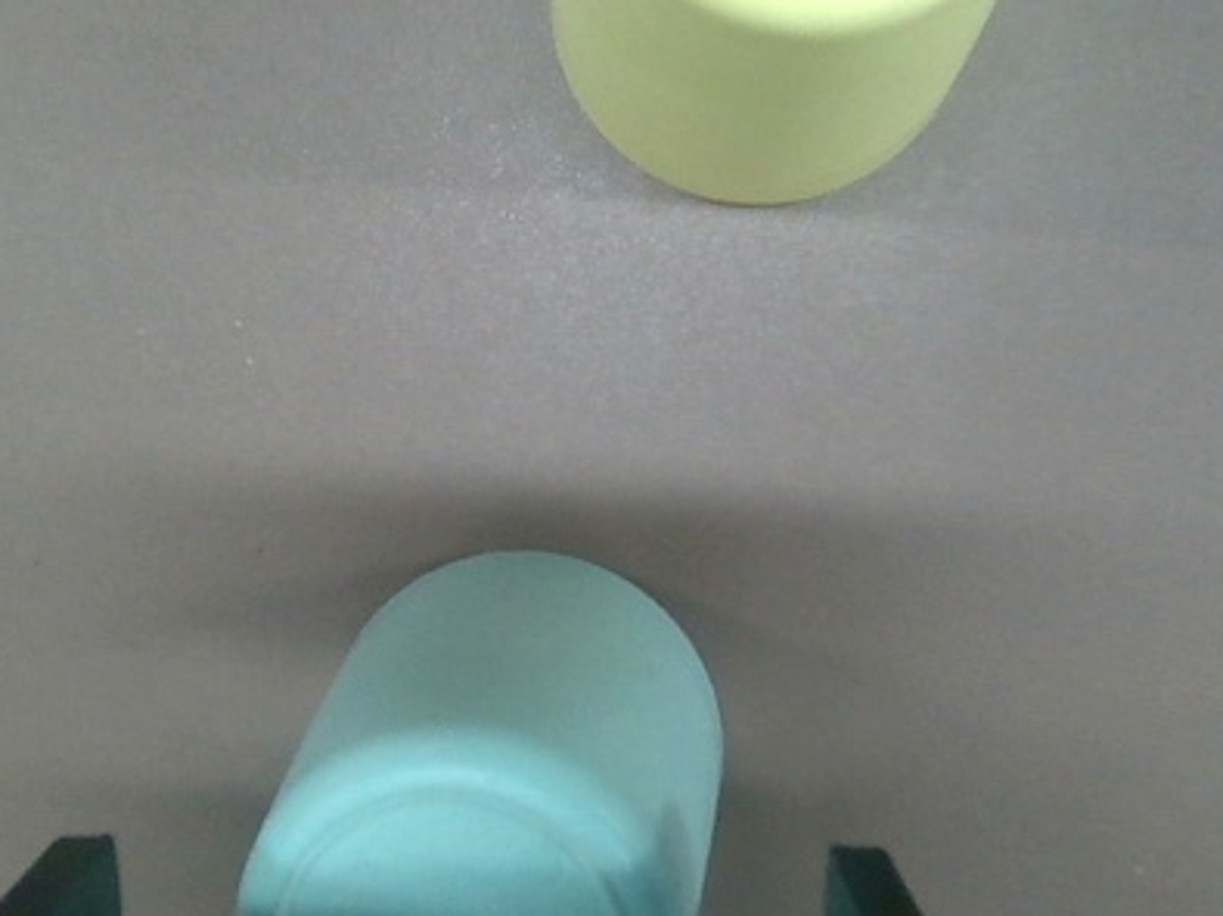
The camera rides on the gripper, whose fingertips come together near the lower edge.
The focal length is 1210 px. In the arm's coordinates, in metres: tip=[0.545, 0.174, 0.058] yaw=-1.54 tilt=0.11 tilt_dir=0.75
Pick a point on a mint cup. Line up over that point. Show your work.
Mint cup: pixel (485, 895)
Spot straight below the gripper: (484, 876)
Error right in the picture ≈ 0.004 m
Error up in the picture ≈ 0.008 m
Picture right, in the arm's axes = (cos(yaw), sin(yaw)) = (cos(-1.54), sin(-1.54)) = (0.031, -1.000)
Picture up, in the arm's axes = (-sin(yaw), cos(yaw)) = (1.000, 0.031)
Move = error right * picture right + error up * picture up = 0.004 * (0.031, -1.000) + 0.008 * (1.000, 0.031) = (0.008, -0.004) m
Target = tip + move = (0.545, 0.174) + (0.008, -0.004) = (0.553, 0.170) m
Distance to move = sqrt(0.008^2 + (-0.004)^2) = 0.009 m
Lined up already (within 0.02 m)? 0.009 < 0.02, so yes
